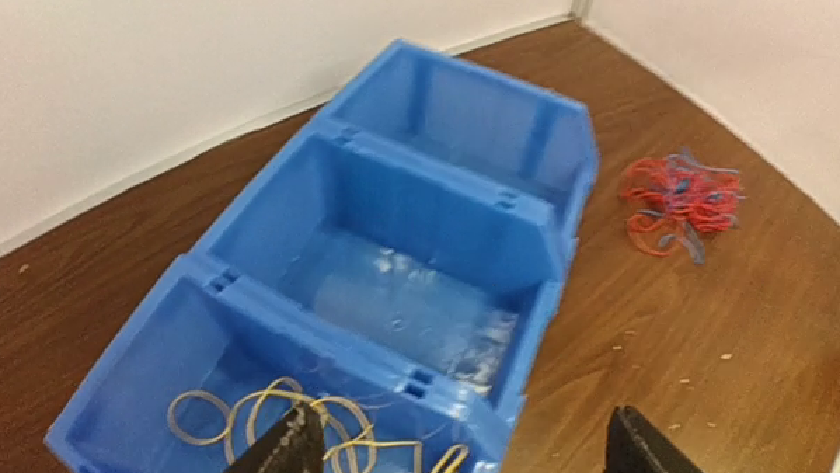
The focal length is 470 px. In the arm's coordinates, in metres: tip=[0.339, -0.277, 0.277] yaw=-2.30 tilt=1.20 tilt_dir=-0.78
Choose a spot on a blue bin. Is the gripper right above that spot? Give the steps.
Blue bin: pixel (389, 264)
Spot straight below the gripper: below the picture
Offset right in the picture ≈ -0.035 m
Offset up in the picture ≈ 0.214 m
Picture right, in the arm's axes = (cos(yaw), sin(yaw)) = (cos(-2.30), sin(-2.30)) = (-0.666, -0.746)
Picture up, in the arm's axes = (-sin(yaw), cos(yaw)) = (0.746, -0.666)
Move = offset right × picture right + offset up × picture up = -0.035 × (-0.666, -0.746) + 0.214 × (0.746, -0.666) = (0.183, -0.116) m
Goal = tip + move = (0.339, -0.277) + (0.183, -0.116) = (0.522, -0.393) m
Distance to move = √(0.183² + (-0.116)²) = 0.217 m
Lined up (within 0.02 m)? 0.217 ≥ 0.02, so no
